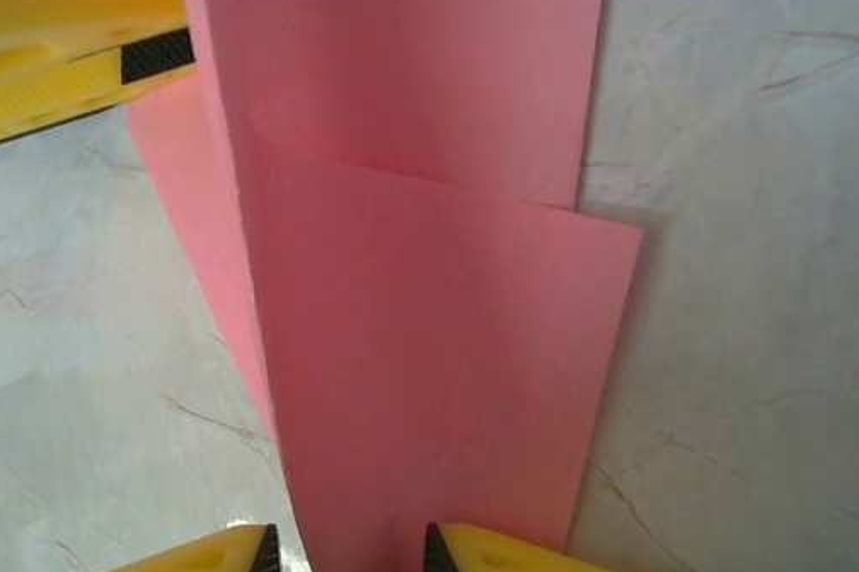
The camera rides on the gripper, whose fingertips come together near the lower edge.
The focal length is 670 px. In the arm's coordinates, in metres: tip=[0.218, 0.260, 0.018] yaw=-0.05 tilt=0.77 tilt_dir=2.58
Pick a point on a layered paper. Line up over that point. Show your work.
Layered paper: pixel (435, 320)
Where the gripper would land: (358, 554)
Offset right in the image ≈ 0.010 m
Offset up in the image ≈ 0.034 m
Image right, in the arm's axes = (cos(yaw), sin(yaw)) = (cos(-0.05), sin(-0.05)) = (0.999, -0.050)
Image up, in the arm's axes = (-sin(yaw), cos(yaw)) = (0.050, 0.999)
Move = offset right · image right + offset up · image up = 0.010 · (0.999, -0.050) + 0.034 · (0.050, 0.999) = (0.012, 0.033) m
New position = tip + move = (0.218, 0.260) + (0.012, 0.033) = (0.230, 0.293) m
Length of the move = √(0.012² + 0.033²) = 0.035 m
Lined up already (within 0.02 m)? 0.035 ≥ 0.02, so no
